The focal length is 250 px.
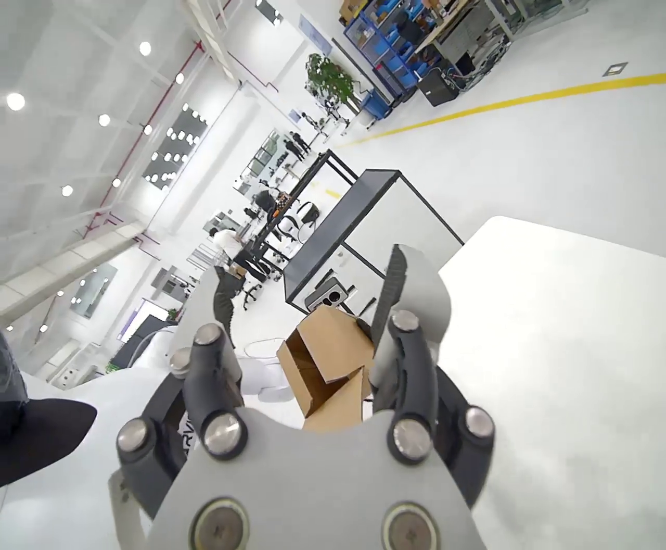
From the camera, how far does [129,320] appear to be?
17.997 ft

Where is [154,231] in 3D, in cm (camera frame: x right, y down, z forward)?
(-443.3, -93.0, 636.7)

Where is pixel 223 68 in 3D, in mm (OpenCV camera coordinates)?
(-2518, -4953, 5949)

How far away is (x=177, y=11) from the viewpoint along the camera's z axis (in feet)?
14.734

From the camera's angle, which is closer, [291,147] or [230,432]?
[230,432]

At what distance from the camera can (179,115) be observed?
593.1 cm

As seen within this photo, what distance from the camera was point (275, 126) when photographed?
6.391 metres

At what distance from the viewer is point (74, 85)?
350.7 cm

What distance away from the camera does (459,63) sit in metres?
3.262

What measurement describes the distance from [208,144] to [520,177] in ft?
21.857

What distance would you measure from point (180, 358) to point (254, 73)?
25.792 ft

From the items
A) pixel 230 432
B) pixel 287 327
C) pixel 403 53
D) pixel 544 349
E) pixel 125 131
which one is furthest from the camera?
pixel 125 131

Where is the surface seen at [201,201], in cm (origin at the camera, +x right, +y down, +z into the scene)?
(-321.4, -169.0, 639.3)

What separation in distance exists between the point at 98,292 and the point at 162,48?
17.714ft

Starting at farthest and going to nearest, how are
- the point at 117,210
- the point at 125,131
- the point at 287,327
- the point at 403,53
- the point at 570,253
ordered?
the point at 117,210, the point at 125,131, the point at 403,53, the point at 287,327, the point at 570,253

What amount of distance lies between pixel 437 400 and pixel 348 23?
5.686 metres

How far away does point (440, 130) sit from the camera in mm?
3118

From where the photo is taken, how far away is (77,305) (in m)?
5.163

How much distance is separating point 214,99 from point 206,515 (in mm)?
7845

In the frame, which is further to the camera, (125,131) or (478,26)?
(125,131)

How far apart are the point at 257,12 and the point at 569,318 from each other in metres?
8.100

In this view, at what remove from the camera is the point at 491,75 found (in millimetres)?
2866

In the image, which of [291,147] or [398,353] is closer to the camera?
[398,353]
